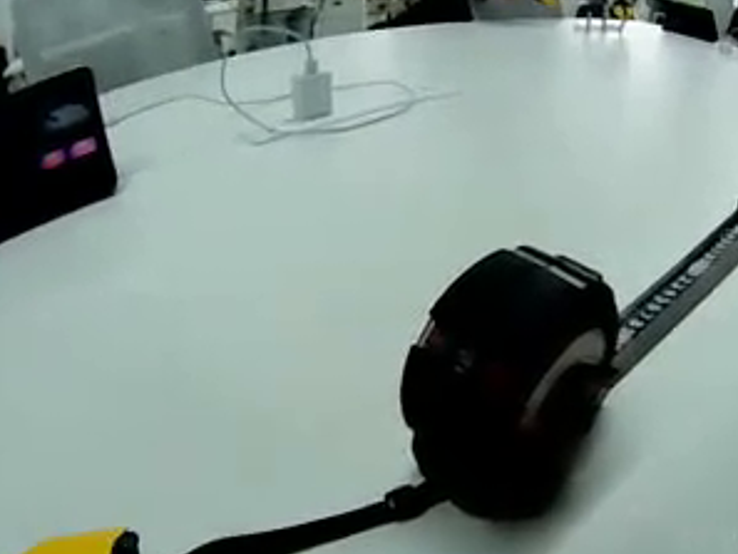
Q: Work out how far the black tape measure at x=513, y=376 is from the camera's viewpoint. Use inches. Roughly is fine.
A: 6
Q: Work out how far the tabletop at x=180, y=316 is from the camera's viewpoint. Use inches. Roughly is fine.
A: 12
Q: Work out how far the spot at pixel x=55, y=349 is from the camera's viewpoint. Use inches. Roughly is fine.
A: 11
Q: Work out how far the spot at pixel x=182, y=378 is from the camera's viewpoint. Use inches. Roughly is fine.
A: 10
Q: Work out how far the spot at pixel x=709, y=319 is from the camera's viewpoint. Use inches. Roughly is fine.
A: 10
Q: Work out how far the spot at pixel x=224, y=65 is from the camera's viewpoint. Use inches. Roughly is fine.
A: 39
